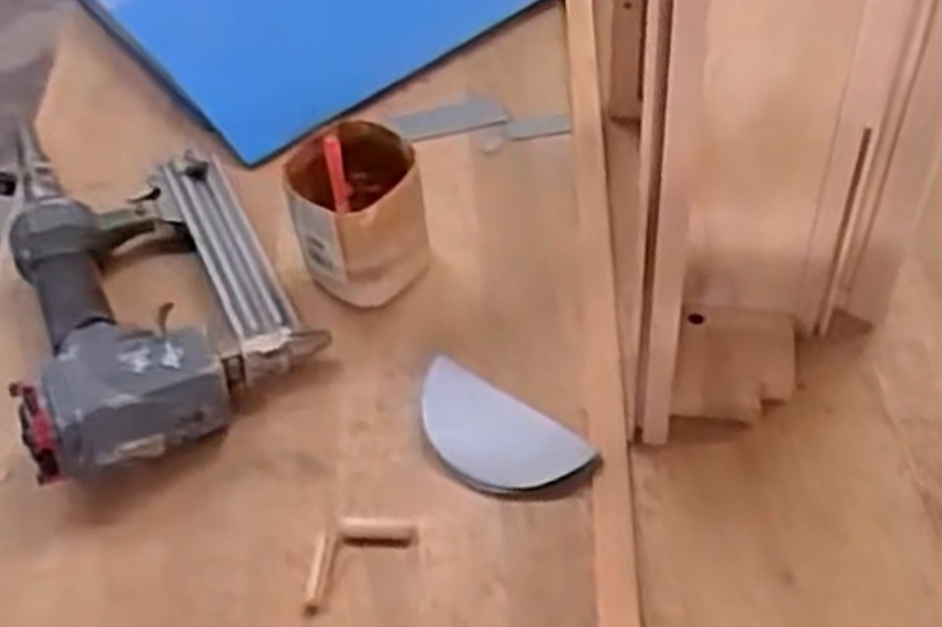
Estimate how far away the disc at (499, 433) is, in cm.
66.6
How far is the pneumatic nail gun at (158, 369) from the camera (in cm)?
72.2
